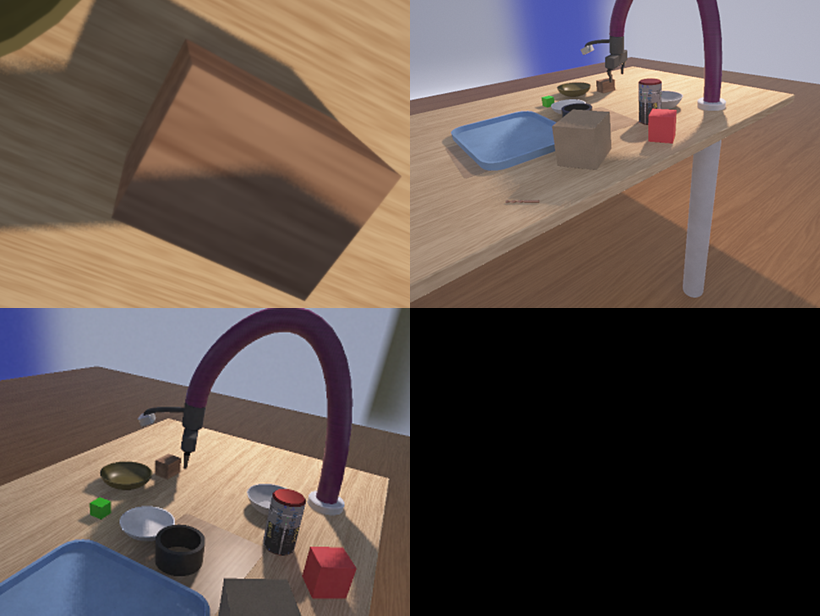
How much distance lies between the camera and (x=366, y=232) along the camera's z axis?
176 millimetres

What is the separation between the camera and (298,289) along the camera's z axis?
0.128 m

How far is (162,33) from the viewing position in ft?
0.470

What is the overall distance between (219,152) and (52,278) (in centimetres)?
10.1

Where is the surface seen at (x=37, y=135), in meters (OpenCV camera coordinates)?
(-0.057, -0.006, 0.152)

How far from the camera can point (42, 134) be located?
0.152 m

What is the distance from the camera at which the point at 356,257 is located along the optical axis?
18.0 cm

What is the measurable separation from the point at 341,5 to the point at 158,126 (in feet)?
0.246

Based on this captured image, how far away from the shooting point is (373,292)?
0.187m

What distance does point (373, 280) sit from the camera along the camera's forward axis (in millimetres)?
185

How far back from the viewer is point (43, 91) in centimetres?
14.7

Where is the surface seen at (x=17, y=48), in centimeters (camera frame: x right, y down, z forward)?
(-4.5, -2.5, 10.8)

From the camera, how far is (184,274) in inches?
6.98

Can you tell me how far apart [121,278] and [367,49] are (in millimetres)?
122

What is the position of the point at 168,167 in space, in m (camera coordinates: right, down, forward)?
(-0.009, 0.003, 0.112)
